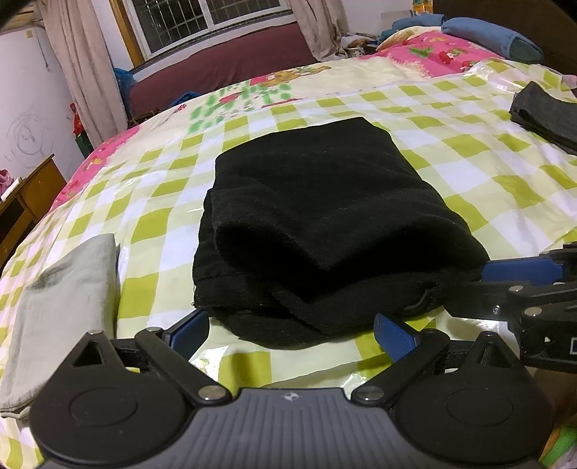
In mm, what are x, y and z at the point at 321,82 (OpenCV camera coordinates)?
(95, -528, 714)

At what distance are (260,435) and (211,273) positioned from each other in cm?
16.1

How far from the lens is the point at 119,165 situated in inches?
24.13

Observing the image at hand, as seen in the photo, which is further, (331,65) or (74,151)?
(74,151)

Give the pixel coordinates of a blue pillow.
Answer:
(490,40)

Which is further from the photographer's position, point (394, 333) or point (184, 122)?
point (184, 122)

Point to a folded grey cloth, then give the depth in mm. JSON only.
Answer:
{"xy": [61, 299], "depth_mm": 246}

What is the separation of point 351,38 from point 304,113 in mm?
1735

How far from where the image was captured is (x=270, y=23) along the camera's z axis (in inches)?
62.61

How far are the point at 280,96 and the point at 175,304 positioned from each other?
2.162 feet

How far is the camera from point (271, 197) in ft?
0.688

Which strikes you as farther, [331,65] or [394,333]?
[331,65]

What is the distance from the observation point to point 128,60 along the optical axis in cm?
159.9

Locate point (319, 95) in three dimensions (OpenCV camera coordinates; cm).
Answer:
(7.6, -41.3, 62.3)

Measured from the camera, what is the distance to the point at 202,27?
5.456 feet

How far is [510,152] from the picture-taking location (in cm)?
28.3

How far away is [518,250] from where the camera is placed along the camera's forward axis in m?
0.181

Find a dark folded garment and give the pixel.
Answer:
(544, 115)

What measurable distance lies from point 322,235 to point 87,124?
258.1 cm

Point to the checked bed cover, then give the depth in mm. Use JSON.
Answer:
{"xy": [468, 170], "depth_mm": 273}

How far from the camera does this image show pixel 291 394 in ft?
0.200
